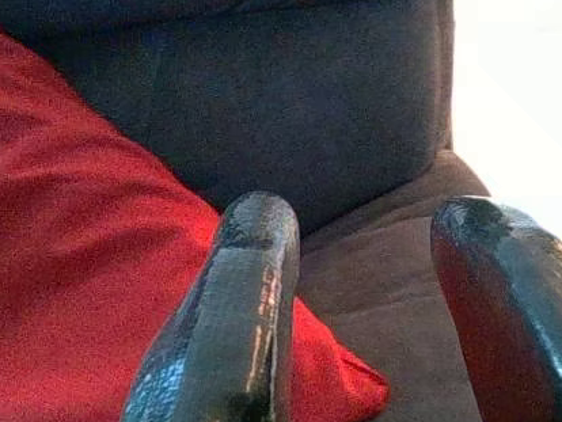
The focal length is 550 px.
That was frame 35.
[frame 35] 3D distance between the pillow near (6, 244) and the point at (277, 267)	17.0in.
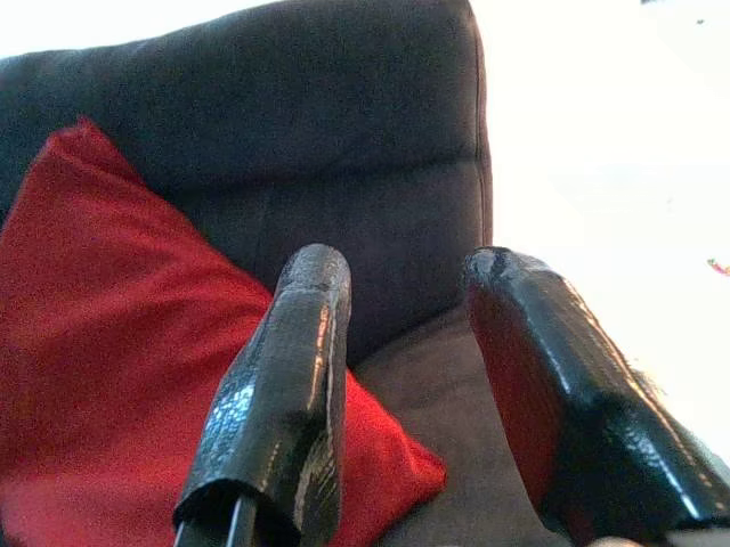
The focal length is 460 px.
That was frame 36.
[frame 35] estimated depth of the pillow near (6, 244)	17.4in.
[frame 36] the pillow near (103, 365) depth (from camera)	18.5in.
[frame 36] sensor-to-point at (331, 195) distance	22.0in.
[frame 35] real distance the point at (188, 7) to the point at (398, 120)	8.9in.
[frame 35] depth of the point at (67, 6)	20.7in.
